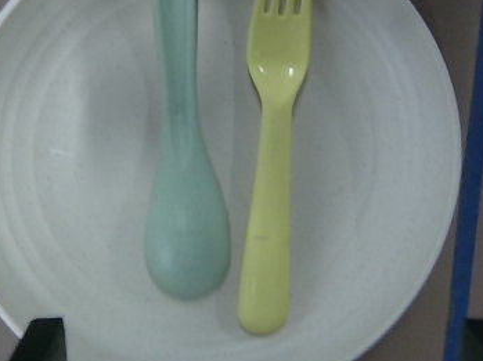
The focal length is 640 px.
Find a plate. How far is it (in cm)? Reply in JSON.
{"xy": [54, 137], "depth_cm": 26.2}
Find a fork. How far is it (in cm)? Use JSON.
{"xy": [278, 44], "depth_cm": 24.4}
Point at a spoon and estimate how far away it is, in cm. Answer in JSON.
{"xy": [186, 231], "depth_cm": 27.0}
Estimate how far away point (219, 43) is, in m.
0.262
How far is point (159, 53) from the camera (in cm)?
25.6
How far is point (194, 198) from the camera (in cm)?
26.9
